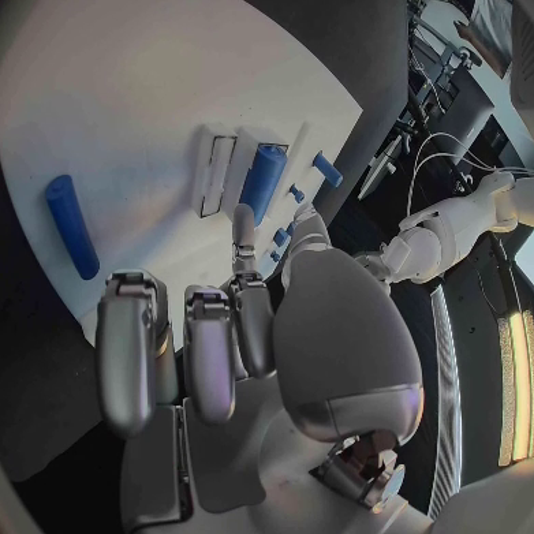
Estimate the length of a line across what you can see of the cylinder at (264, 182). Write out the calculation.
True size ≈ 2.4 cm
Edge pixels: (247, 176), (275, 187)
Size in the image = √((275 - 247)² + (187 - 176)²) = 30 px
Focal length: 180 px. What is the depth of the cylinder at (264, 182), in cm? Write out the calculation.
Distance from the camera = focal length · true size / size in the image = 180 · 2.4 / 30 = 14.4 cm
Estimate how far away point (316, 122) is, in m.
0.182
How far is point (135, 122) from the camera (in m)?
0.064
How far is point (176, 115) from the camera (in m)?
0.079
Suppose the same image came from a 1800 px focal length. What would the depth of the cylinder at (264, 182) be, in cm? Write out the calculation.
Distance from the camera = focal length · true size / size in the image = 1800 · 2.4 / 30 = 144.0 cm
